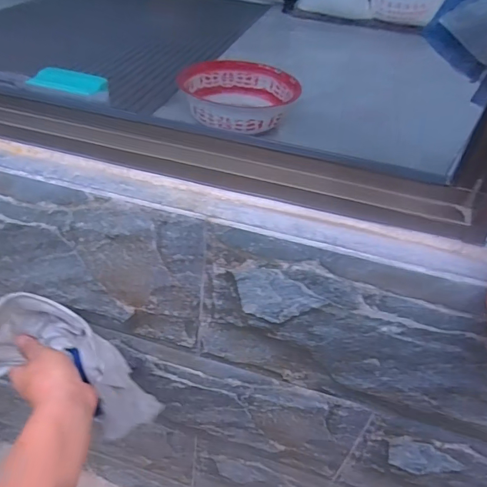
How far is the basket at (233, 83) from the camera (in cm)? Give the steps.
Edges: (176, 76), (296, 100)
Actual size ≈ 37.1 cm
Size in the image = √((296 − 176)² + (100 − 76)²) = 122 px
Focal length ≈ 430 px
Distance from the camera = focal length × actual size / size in the image = 430 × 37.1 / 122 = 130.8 cm
